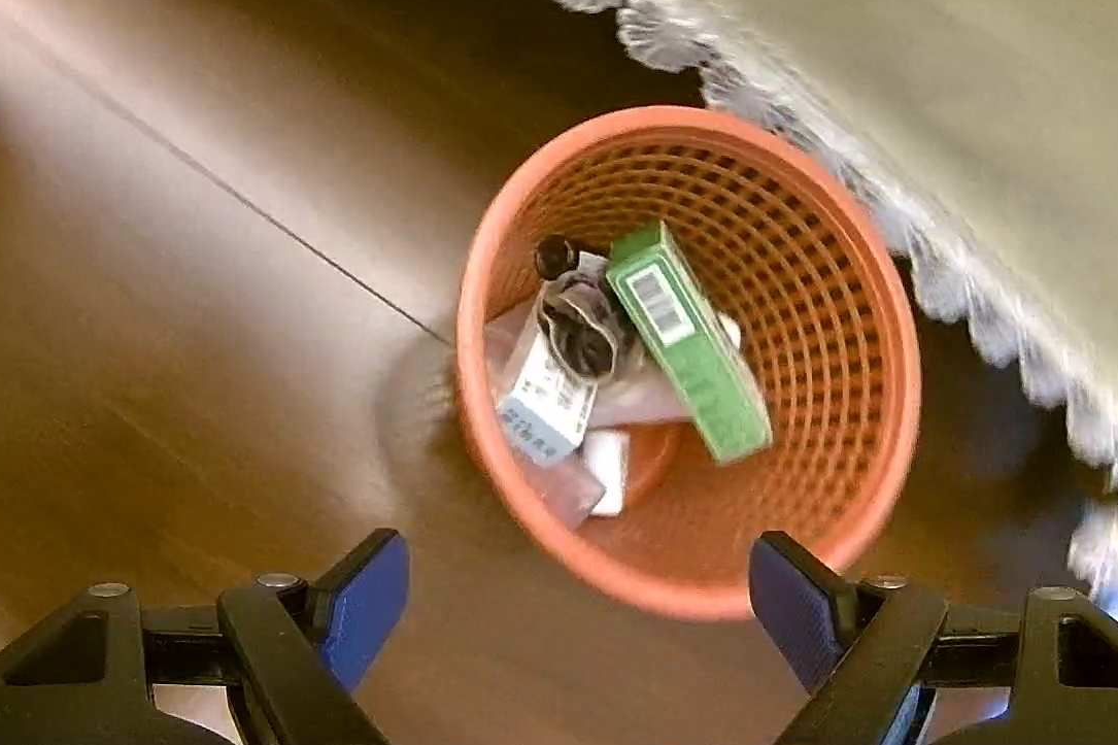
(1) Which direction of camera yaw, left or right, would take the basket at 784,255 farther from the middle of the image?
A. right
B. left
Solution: B
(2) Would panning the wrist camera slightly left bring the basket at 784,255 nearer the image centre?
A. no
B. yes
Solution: A
